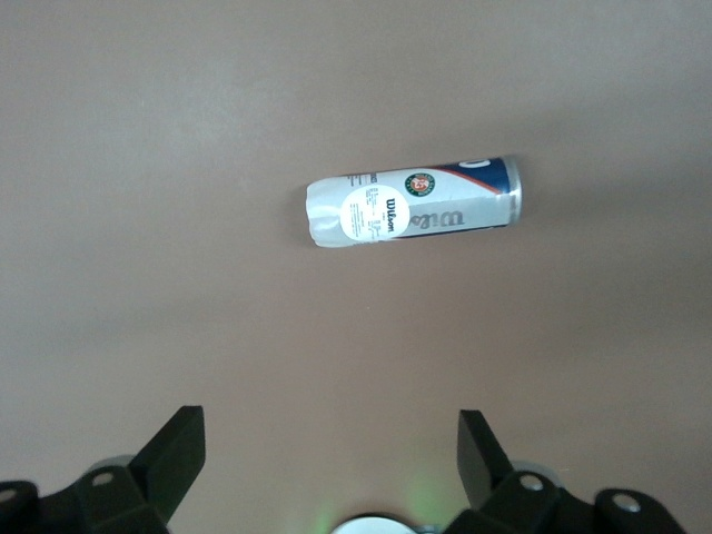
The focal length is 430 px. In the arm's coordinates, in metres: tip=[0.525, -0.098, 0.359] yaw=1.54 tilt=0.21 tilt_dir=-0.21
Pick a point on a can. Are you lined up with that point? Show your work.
Can: pixel (465, 195)
Where the gripper would land: (360, 245)
Offset right in the image ≈ 0.106 m
Offset up in the image ≈ 0.052 m
Image right, in the arm's axes = (cos(yaw), sin(yaw)) = (cos(1.54), sin(1.54)) = (0.031, 1.000)
Image up, in the arm's axes = (-sin(yaw), cos(yaw)) = (-1.000, 0.031)
Move = offset right · image right + offset up · image up = 0.106 · (0.031, 1.000) + 0.052 · (-1.000, 0.031) = (-0.049, 0.108) m
Goal = tip + move = (0.525, -0.098) + (-0.049, 0.108) = (0.476, 0.010) m
Distance to move = √((-0.049)² + 0.108²) = 0.119 m
Lined up (within 0.02 m)? 0.119 ≥ 0.02, so no
